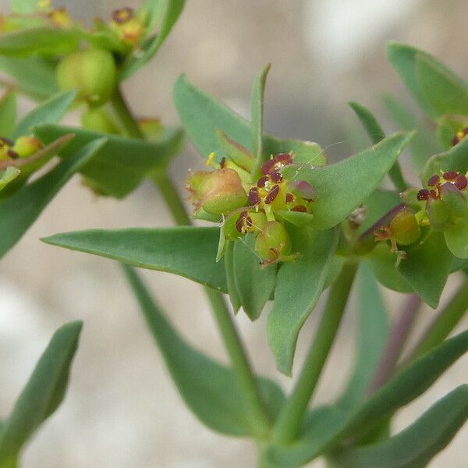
How far off is the green stem at (212, 295) from whoever took this picture?
Answer: About 60 mm.
So how far away from us is the flower cluster at (252, 201) in this picture?
Answer: About 48 mm.
If you stretched a string from the flower cluster at (252, 201) straight to the green seed capsule at (89, 75), how long would it be?
Answer: About 14 mm.
How long is the green stem at (212, 295) at its longest point?
Answer: About 19 mm.
In this picture, how far from the camera is the lanceolate leaf at (155, 249)?
Answer: About 49 mm.
